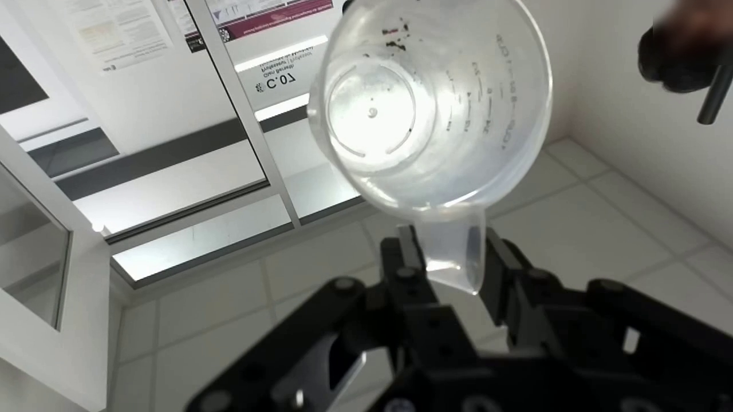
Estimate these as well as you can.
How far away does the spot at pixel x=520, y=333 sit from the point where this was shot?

Around 12.8 centimeters.

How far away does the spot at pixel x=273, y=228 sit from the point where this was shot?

Around 312.6 centimeters.

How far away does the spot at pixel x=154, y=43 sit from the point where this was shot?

Around 220.3 centimeters.

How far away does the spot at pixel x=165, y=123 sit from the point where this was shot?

Around 248.3 centimeters.

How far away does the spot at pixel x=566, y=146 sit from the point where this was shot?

Around 307.5 centimeters.

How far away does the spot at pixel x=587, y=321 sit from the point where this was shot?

Around 10.0 centimeters.

